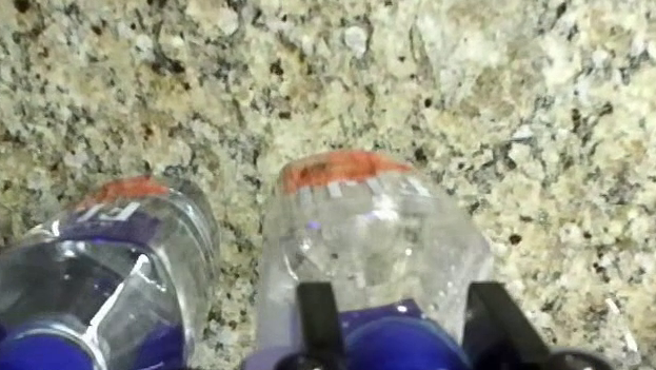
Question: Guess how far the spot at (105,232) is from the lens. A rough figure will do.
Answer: Close to 0.23 metres.

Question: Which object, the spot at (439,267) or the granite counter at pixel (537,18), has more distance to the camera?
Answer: The granite counter at pixel (537,18).

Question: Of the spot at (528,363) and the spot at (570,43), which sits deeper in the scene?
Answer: The spot at (570,43) is further away.

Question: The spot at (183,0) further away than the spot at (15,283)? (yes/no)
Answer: yes

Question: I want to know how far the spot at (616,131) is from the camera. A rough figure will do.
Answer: It's 0.35 metres away.

